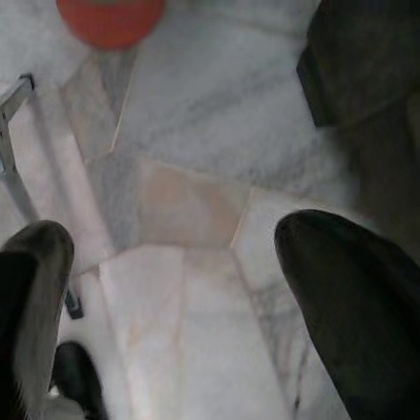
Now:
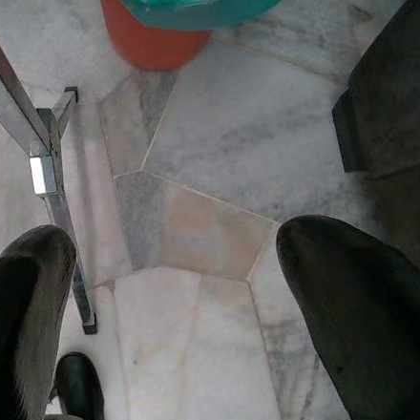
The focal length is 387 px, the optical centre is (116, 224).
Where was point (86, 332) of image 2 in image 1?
[74, 319]
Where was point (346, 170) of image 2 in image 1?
[317, 126]
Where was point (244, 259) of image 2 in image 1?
[226, 227]
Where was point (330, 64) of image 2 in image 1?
[289, 20]
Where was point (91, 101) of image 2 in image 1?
[52, 88]
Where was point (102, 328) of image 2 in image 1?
[92, 314]
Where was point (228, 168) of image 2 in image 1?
[199, 139]
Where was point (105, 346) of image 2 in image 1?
[97, 332]
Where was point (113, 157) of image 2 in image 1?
[82, 142]
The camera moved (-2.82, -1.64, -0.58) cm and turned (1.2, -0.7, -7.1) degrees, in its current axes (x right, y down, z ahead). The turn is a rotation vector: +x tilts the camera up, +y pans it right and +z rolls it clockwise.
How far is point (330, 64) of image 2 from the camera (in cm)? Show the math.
Same point in image 1: (289, 20)
Lens distortion: small
Without the rotation = (289, 20) rotated by (-1.2, 0.7, 7.1) degrees = (316, 52)
Disparity in x = 316 − 330 = -14 px
Pixels from centre = 316 − 116 = 200 px
Depth = (focal length × move right − pixels from centre × move ahead) / disparity = (387 × (-2.82) − 200 × (-0.58)) / (-14) = (-1091.34 − (-116)) / (-14) = -975.34 / (-14) = 69.7 cm
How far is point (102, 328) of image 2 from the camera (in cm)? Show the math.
Same point in image 1: (92, 314)
Lens distortion: small
Without the rotation = (92, 314) rotated by (-1.2, 0.7, 7.1) degrees = (85, 319)
Disparity in x = 85 − 102 = -17 px
Pixels from centre = 85 − 116 = -31 px
Depth = (focal length × move right − pixels from centre × move ahead) / disparity = (387 × (-2.82) − (-31) × (-0.58)) / (-17) = (-1091.34 − 17.98) / (-17) = -1109.32 / (-17) = 65.3 cm
